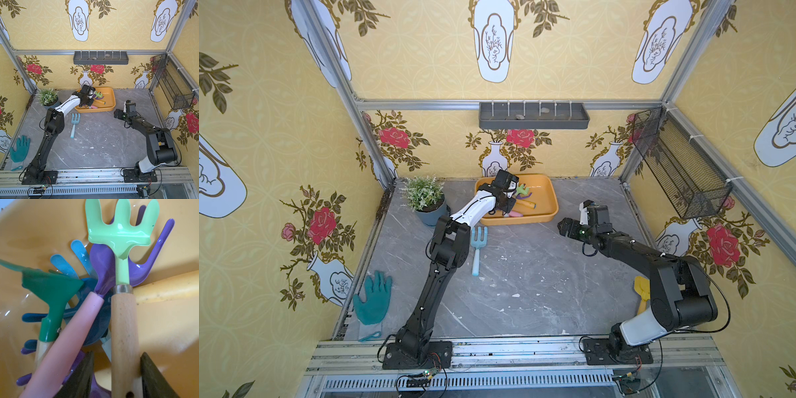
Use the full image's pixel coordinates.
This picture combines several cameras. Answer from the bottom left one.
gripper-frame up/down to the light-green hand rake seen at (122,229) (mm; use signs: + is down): -93
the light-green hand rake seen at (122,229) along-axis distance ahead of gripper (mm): 70
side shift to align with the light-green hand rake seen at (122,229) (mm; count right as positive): +9
